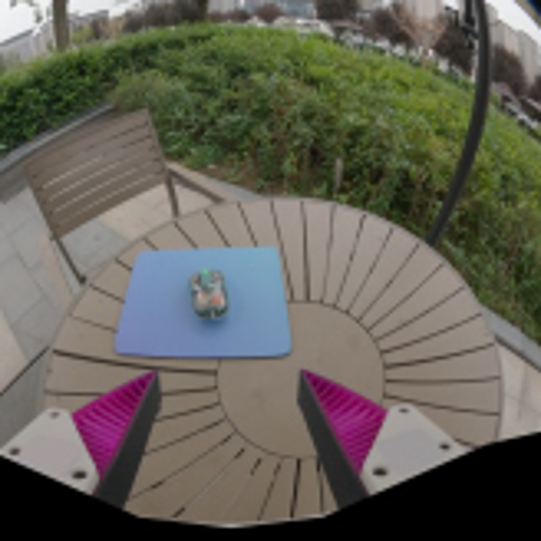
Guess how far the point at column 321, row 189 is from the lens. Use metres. Roughly 1.79 m.
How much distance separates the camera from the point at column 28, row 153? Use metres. Roughly 1.78 m.
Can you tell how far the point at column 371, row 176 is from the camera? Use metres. Roughly 1.61 m.
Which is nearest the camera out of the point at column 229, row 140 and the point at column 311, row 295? The point at column 311, row 295.
